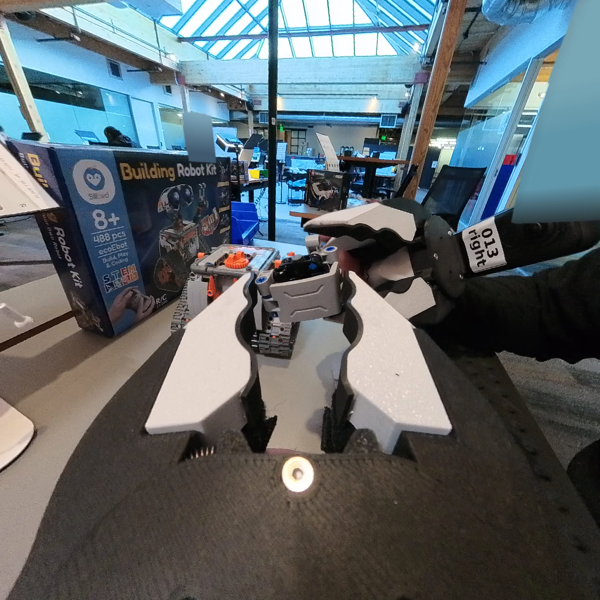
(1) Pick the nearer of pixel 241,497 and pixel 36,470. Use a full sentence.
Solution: Of pixel 241,497 and pixel 36,470, nearest the camera position is pixel 241,497.
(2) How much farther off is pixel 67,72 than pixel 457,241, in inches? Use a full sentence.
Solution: Pixel 67,72 sits deeper in the scene than pixel 457,241, by 183.8 inches.
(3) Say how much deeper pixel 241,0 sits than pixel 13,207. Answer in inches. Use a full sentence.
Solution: Seen from the camera, pixel 241,0 lies further off than pixel 13,207 by about 181.8 inches.
